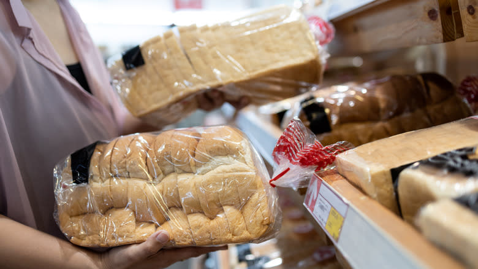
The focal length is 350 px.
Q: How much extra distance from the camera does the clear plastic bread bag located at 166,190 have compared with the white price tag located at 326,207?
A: 0.064 meters
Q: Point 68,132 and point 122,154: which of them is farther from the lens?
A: point 68,132
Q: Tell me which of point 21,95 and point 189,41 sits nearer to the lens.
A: point 21,95
